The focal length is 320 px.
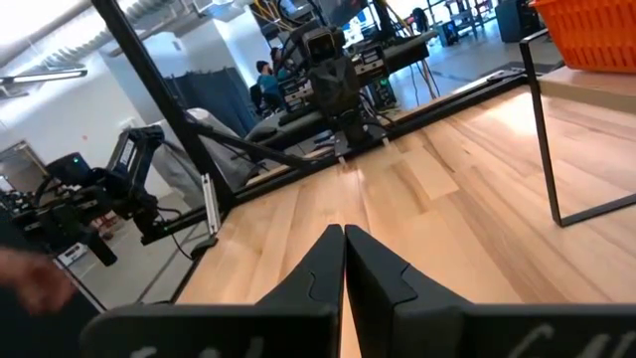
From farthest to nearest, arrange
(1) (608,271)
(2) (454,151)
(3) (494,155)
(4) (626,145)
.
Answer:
(2) (454,151), (3) (494,155), (4) (626,145), (1) (608,271)

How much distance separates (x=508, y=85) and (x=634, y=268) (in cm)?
55.3

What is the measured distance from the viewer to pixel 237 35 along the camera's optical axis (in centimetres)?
472.6

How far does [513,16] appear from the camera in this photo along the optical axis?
375.2 centimetres

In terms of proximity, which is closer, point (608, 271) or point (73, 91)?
point (608, 271)

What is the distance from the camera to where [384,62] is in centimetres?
54.2

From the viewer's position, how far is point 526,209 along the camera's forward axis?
354 millimetres

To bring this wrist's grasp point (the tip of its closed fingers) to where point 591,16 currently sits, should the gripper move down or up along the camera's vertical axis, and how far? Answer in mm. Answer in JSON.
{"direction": "up", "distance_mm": 116}

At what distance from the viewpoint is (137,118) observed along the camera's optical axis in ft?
14.37

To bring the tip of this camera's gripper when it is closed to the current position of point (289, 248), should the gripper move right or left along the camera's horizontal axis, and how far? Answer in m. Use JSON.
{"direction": "left", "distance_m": 0.050}

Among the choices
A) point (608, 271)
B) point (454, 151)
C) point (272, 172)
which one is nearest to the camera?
point (608, 271)

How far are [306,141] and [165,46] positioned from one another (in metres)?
4.43

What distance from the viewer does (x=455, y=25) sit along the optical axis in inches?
172.04

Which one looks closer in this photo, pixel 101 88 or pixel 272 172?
pixel 272 172

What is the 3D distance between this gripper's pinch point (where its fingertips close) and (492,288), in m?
0.24

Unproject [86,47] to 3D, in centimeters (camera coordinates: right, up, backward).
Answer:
(-287.1, 169.4, -404.9)

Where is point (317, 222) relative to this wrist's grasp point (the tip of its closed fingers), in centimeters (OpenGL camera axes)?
(-0.6, -5.0, -44.1)

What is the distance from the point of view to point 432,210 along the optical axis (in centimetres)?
43.2

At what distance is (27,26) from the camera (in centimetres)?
376.2

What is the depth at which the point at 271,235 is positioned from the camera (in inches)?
23.18

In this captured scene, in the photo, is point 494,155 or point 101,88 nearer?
point 494,155

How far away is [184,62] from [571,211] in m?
5.13

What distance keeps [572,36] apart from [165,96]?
0.73 m

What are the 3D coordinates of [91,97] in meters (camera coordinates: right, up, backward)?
(-2.917, 1.095, -4.208)

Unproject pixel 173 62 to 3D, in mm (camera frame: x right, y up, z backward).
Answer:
(-2014, 1702, -4598)

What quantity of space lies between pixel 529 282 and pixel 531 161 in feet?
0.70

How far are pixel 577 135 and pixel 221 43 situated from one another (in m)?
4.98
